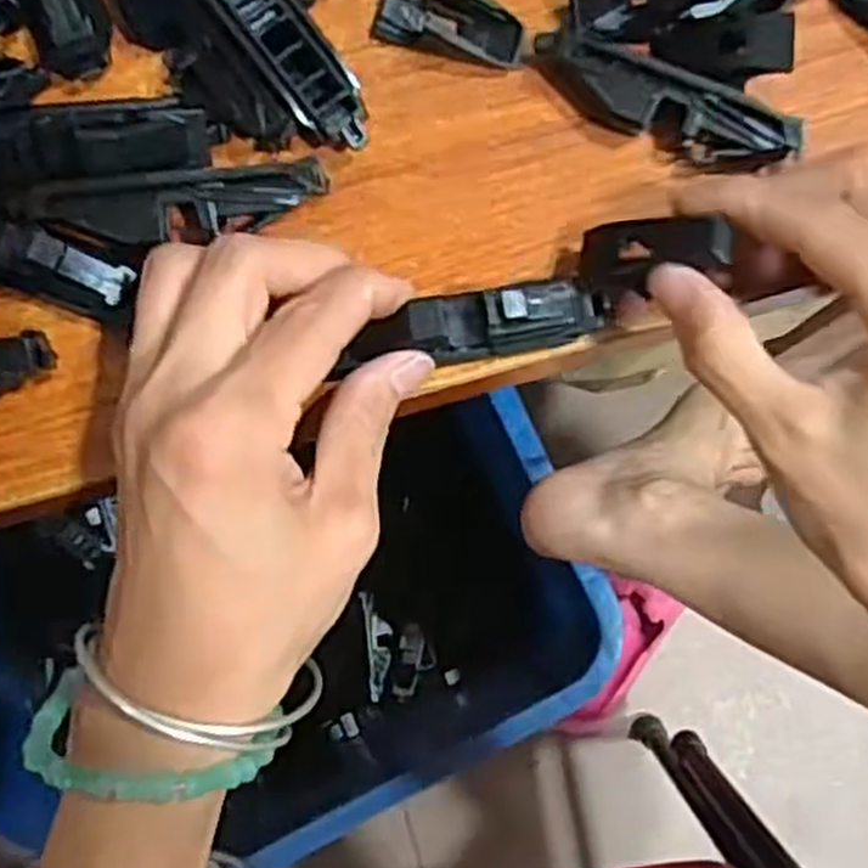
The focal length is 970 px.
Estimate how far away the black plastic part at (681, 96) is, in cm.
28.0
